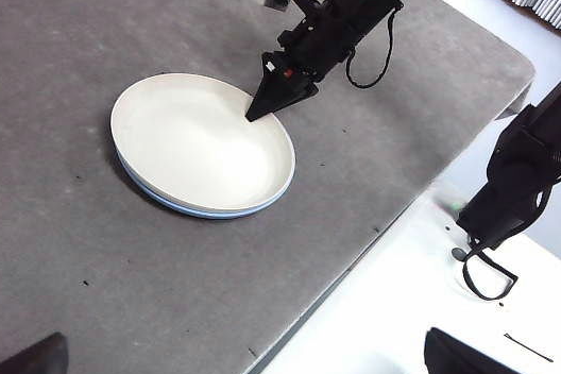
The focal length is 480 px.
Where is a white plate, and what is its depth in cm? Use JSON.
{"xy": [184, 137], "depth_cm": 54.6}
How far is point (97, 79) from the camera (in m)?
0.58
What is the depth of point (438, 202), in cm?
60.3
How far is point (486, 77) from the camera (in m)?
0.83
